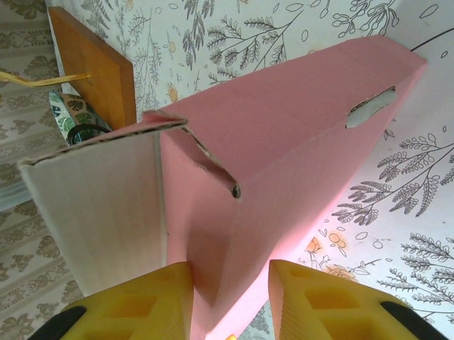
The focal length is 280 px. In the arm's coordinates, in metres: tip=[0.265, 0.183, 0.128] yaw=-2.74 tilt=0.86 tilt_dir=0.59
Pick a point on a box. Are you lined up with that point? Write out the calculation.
Box: at (225, 180)
Spot straight below the gripper: (382, 154)
Error right in the image ≈ 0.008 m (as if seen from straight overhead; perspective puts the point's pixel left of the landing spot)
Error up in the image ≈ 0.047 m (as if seen from straight overhead; perspective puts the point's pixel below the landing spot)
Image right, in the arm's axes = (cos(yaw), sin(yaw)) = (cos(-2.74), sin(-2.74)) = (-0.920, -0.391)
Image up, in the arm's axes = (-sin(yaw), cos(yaw)) = (0.391, -0.920)
Move = error right × image right + error up × image up = 0.008 × (-0.920, -0.391) + 0.047 × (0.391, -0.920) = (0.011, -0.046) m
New position = tip + move = (0.265, 0.183) + (0.011, -0.046) = (0.276, 0.137) m
Length of the move = √(0.011² + (-0.046)²) = 0.047 m
Lined up (within 0.02 m)? 0.047 ≥ 0.02, so no
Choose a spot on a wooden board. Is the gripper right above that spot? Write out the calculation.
Wooden board: at (108, 90)
Spot straight below the gripper: (382, 154)
Error right in the image ≈ -0.340 m
Error up in the image ≈ -0.031 m (as if seen from straight overhead; perspective puts the point's pixel above the landing spot)
Image right, in the arm's axes = (cos(yaw), sin(yaw)) = (cos(-2.74), sin(-2.74)) = (-0.920, -0.391)
Image up, in the arm's axes = (-sin(yaw), cos(yaw)) = (0.391, -0.920)
Move = error right × image right + error up × image up = -0.340 × (-0.920, -0.391) + (-0.031) × (0.391, -0.920) = (0.301, 0.161) m
New position = tip + move = (0.265, 0.183) + (0.301, 0.161) = (0.566, 0.344) m
Length of the move = √(0.301² + 0.161²) = 0.341 m
Lined up (within 0.02 m)? 0.341 ≥ 0.02, so no
